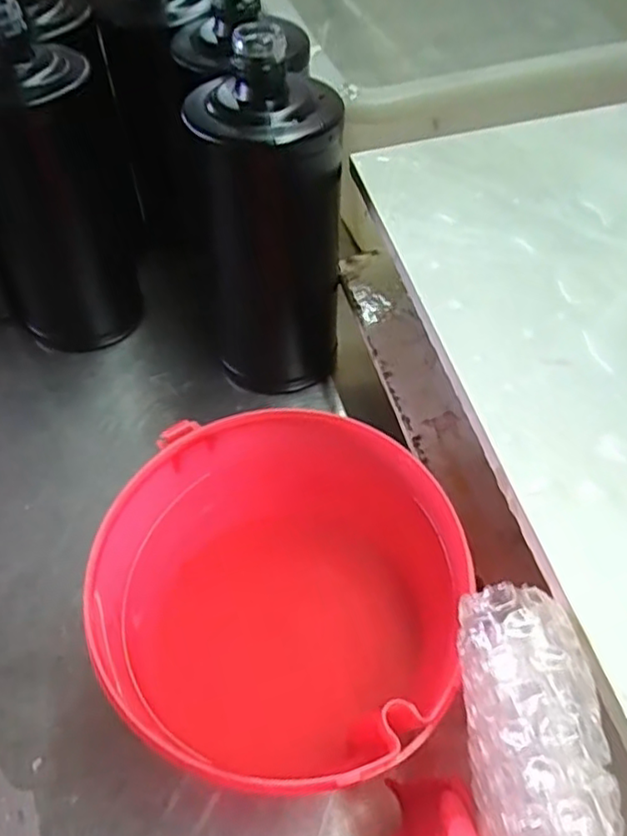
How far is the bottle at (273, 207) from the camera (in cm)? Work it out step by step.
Endpoints: (247, 23), (308, 388)
Physical size: about 21.3 cm
Size in pixels = sqrt((308 - 247)^2 + (388 - 23)^2) = 370 px
Focal length: about 660 px
Distance from the camera = focal length * physical size / size in pixels = 660 * 21.3 / 370 = 38.0 cm
